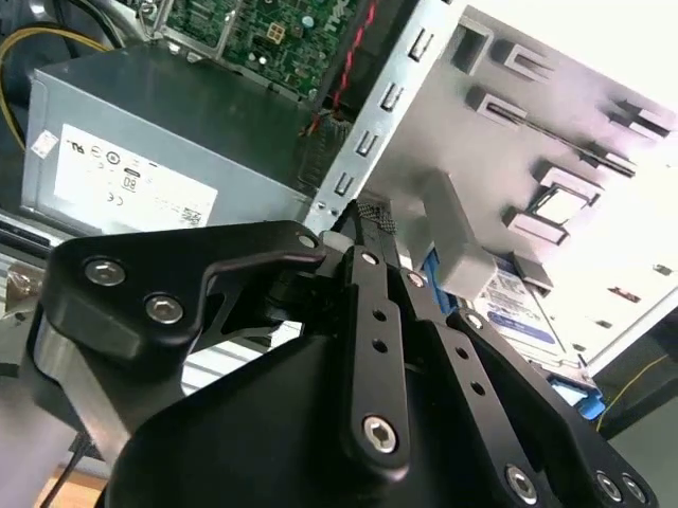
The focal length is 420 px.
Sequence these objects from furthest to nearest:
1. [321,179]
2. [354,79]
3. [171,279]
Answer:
[321,179] → [354,79] → [171,279]

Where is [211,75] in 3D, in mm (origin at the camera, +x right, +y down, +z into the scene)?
(-86, -121, 287)

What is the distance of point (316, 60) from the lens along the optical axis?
1.008 ft

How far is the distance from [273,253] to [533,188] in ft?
1.08

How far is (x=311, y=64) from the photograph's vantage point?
308mm

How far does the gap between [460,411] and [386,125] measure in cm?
13.0

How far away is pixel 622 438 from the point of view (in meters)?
1.76

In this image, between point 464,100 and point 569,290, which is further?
point 569,290

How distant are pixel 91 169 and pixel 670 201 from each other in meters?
0.46

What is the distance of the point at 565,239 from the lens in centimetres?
37.9

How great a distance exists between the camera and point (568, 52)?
0.32m

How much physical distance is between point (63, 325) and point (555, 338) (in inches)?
12.89

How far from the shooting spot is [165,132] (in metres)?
0.20

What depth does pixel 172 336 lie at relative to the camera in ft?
0.22

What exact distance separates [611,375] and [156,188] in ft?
6.29

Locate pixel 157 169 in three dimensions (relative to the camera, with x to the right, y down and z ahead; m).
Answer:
(-0.090, -0.041, 0.209)

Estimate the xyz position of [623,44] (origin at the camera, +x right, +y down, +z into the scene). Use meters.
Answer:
(0.214, -0.155, 0.311)

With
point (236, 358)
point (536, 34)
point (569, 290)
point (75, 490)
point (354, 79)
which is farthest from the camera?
point (75, 490)

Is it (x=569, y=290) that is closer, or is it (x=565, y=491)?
(x=565, y=491)

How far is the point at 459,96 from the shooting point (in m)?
0.33

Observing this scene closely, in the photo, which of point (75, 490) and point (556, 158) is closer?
point (556, 158)

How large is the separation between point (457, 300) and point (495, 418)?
0.23 meters

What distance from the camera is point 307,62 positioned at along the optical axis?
0.31 metres
